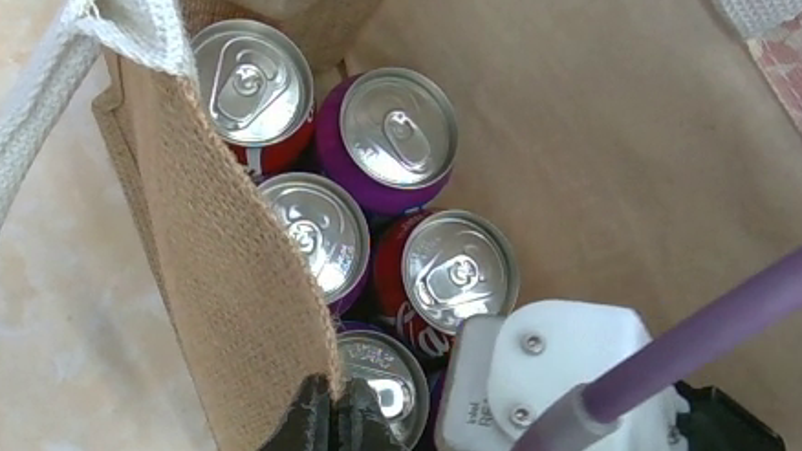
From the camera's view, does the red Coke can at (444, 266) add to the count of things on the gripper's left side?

No

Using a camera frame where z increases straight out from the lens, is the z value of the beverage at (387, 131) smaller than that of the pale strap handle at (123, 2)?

No

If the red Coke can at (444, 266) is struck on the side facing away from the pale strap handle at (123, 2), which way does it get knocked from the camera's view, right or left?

Left

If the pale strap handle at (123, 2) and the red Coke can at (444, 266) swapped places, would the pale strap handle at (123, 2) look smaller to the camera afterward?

Yes

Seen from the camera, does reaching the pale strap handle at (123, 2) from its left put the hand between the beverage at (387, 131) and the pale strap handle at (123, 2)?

No

